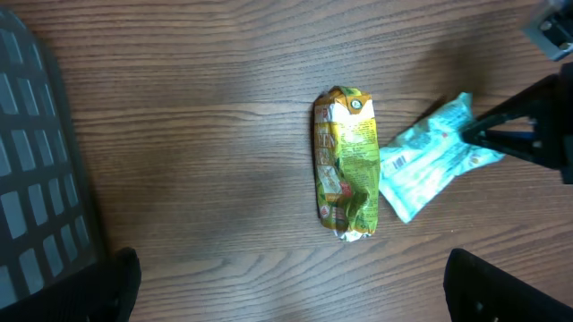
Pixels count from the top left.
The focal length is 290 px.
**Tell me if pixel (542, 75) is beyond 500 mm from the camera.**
No

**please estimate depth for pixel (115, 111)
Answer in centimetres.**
27.6 cm

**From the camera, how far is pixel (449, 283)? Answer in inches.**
3.3 in

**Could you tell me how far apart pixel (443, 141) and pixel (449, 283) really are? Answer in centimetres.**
24.4 cm

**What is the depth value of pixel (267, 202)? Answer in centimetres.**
30.7 cm

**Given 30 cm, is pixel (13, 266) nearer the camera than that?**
Yes

